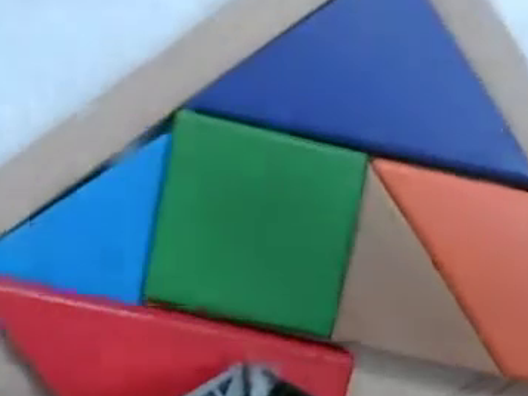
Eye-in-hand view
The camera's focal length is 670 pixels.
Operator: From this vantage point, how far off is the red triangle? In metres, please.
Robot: 0.121 m
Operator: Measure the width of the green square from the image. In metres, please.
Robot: 0.034 m
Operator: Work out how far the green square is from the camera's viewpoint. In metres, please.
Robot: 0.115 m
